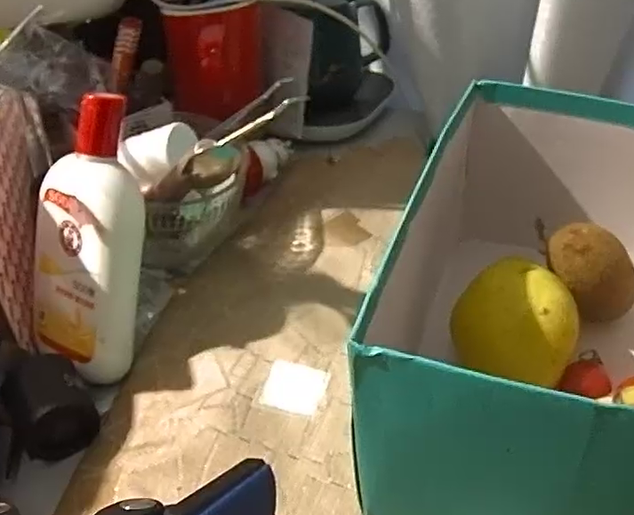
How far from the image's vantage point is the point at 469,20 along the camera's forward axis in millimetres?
462

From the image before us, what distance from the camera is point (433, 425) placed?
0.209 meters

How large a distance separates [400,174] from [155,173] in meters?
0.180

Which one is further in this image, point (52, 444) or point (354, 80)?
point (354, 80)

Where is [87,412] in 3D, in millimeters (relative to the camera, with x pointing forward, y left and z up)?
(319, 120, -75)

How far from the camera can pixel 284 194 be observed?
18.73 inches

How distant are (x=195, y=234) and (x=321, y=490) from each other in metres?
0.174

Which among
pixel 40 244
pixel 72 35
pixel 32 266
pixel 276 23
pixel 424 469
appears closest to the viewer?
pixel 424 469

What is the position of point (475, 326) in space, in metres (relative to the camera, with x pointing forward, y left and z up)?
(0.296, -0.072, -0.032)

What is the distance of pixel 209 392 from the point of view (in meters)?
0.331

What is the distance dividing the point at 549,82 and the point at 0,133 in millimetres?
384

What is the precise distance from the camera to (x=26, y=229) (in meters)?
0.398

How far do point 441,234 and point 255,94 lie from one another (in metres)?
0.205

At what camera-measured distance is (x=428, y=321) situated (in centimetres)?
34.9

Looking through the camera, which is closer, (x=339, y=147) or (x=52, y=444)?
(x=52, y=444)

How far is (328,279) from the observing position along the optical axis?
1.288ft

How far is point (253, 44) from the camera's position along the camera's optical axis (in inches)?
18.41

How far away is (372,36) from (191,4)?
0.200m

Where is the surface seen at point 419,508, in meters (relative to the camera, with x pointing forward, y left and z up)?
(0.246, -0.038, -0.098)

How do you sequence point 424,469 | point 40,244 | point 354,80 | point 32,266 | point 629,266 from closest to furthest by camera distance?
point 424,469 → point 629,266 → point 40,244 → point 32,266 → point 354,80

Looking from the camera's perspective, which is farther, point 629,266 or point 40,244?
point 40,244

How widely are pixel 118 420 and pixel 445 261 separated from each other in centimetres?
20.1

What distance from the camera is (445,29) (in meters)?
0.468
